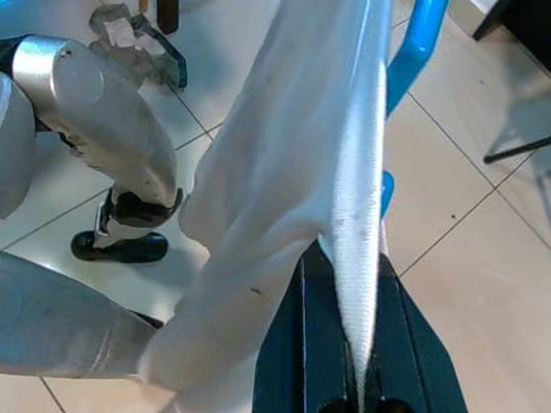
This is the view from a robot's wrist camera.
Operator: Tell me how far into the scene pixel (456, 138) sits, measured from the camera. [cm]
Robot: 113.3
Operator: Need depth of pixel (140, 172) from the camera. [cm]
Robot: 55.5
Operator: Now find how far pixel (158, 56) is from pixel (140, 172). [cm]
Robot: 70.3
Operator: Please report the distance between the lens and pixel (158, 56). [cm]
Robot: 116.3
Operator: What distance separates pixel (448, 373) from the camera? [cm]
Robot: 7.2
